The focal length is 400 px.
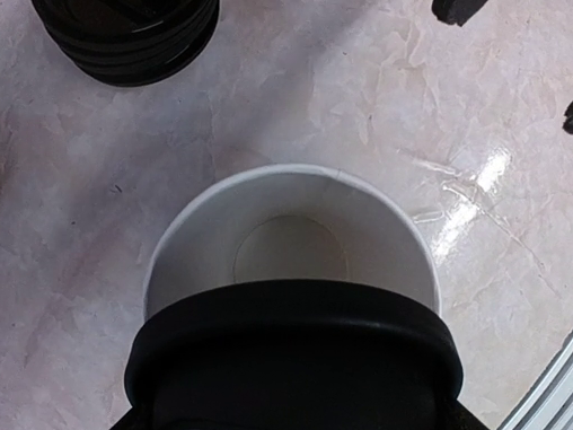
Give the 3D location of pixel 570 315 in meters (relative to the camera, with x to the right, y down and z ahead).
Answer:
(0.200, 0.069, 0.225)

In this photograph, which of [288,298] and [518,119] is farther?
[518,119]

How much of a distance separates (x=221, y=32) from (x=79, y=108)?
3.78 inches

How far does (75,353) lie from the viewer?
0.726 ft

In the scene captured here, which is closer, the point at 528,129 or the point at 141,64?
the point at 141,64

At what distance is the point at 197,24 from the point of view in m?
0.171

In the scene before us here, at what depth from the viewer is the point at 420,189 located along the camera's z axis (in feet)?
0.714

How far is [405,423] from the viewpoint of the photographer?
0.069 m

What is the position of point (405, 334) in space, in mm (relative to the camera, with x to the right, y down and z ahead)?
(23, 23, 71)

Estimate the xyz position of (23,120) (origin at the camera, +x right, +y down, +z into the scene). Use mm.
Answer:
(-168, -62, 211)

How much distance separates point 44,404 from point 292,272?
0.203 m

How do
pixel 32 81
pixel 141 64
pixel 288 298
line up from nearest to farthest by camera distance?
1. pixel 288 298
2. pixel 141 64
3. pixel 32 81

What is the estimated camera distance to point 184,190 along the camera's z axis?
21.6 centimetres

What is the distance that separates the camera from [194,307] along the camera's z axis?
73 mm

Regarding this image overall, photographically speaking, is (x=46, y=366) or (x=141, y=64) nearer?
(x=141, y=64)

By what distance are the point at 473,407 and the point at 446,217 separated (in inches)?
5.25

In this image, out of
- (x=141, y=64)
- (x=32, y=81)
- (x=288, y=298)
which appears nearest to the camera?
(x=288, y=298)

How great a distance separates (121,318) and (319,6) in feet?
0.717

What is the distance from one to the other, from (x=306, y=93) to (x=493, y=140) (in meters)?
0.116

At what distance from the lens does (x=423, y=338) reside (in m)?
0.073

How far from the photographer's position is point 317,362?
69 millimetres

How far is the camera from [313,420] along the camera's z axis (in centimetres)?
6.4
